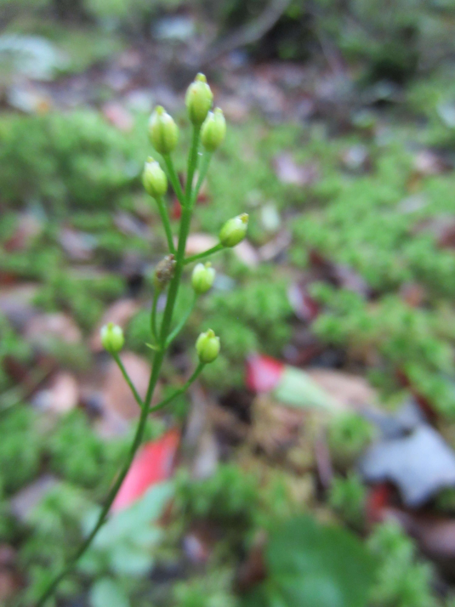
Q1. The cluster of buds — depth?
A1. Roughly 2.3in

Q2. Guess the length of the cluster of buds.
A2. Roughly 1.2in

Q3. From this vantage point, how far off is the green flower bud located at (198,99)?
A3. Roughly 2.1in

